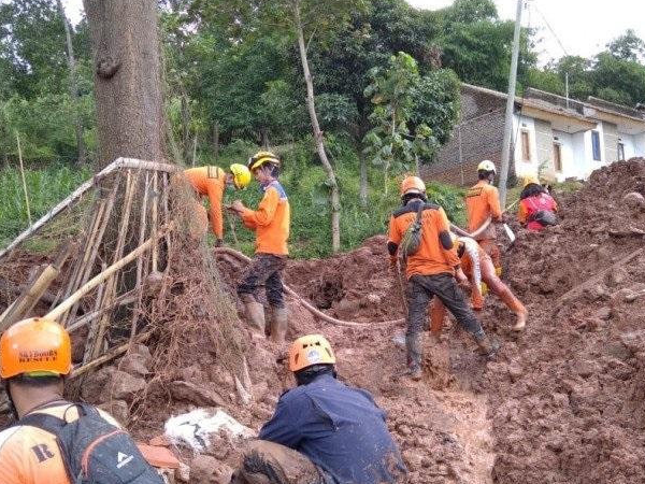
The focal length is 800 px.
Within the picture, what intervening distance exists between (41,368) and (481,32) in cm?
3032

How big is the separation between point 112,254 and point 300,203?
12.7 meters

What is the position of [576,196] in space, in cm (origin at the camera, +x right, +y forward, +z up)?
(432, 1352, 78)

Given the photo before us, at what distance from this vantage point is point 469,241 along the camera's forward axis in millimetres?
7844

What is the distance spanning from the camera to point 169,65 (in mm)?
8091

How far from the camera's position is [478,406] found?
6865mm

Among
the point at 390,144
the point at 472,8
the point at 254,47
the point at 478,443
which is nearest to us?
the point at 478,443

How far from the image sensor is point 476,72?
3162cm

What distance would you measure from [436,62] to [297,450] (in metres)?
17.5

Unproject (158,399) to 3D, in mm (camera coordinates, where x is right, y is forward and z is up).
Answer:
(-1158, 5706, -1114)

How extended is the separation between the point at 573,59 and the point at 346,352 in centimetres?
3522

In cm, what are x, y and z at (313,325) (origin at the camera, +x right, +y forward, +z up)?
(-10, 856, -89)

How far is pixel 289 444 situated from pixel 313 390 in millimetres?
320

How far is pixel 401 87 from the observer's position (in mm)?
16011

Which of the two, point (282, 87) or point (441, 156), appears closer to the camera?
point (282, 87)

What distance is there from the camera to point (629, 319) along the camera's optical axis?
696 cm

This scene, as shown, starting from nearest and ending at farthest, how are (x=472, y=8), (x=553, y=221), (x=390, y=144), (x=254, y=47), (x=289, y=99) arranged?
(x=553, y=221), (x=390, y=144), (x=289, y=99), (x=254, y=47), (x=472, y=8)

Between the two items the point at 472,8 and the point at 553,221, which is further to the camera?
the point at 472,8

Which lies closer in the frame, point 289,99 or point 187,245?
point 187,245

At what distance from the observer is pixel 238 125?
22.7m

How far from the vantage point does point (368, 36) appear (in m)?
17.9

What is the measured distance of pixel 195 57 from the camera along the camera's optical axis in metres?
21.2

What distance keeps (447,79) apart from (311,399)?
1689 cm
